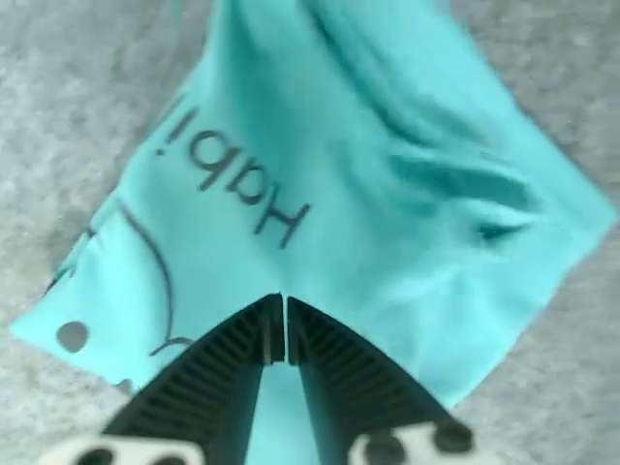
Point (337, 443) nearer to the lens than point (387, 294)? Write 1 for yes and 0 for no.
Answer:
1
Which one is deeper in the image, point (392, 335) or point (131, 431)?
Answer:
Point (392, 335)
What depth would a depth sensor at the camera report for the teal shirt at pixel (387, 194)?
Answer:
Roughly 154 mm
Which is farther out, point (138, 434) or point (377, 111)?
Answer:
Point (377, 111)
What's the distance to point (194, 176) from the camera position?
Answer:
Roughly 151 mm
